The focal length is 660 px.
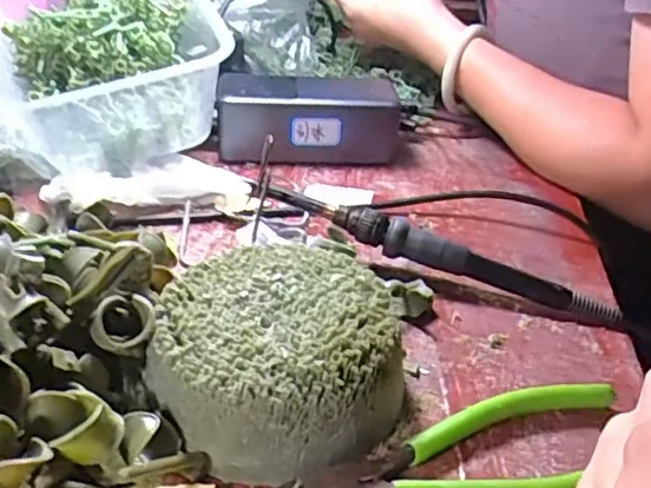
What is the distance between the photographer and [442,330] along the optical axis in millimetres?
341

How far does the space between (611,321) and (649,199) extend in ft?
0.41

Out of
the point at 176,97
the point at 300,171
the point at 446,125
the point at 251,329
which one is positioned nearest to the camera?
the point at 251,329

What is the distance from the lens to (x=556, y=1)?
18.72 inches

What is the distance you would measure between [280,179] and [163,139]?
0.273ft

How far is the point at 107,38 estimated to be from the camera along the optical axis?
1.426 feet

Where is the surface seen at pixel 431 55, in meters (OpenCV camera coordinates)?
(0.092, -0.165, 0.582)

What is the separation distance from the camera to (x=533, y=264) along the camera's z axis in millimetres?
399

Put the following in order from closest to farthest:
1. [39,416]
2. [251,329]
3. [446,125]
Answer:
[39,416], [251,329], [446,125]

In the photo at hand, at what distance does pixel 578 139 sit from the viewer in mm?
465

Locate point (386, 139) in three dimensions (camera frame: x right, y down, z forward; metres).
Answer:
(0.044, -0.076, 0.484)

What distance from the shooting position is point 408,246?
0.36m

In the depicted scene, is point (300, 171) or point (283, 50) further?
point (283, 50)

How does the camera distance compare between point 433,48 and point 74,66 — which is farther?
point 433,48

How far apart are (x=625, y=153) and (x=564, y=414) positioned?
21.4 centimetres

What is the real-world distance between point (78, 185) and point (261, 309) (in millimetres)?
220

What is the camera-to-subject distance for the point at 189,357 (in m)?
0.25

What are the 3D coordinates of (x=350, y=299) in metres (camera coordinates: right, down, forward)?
(0.011, 0.024, 0.280)

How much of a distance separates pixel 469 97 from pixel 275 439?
1.218 ft

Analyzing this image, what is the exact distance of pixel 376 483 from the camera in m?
0.25

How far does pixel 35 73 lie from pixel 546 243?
0.36 meters

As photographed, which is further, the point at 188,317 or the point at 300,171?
the point at 300,171

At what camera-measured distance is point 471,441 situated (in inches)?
10.95
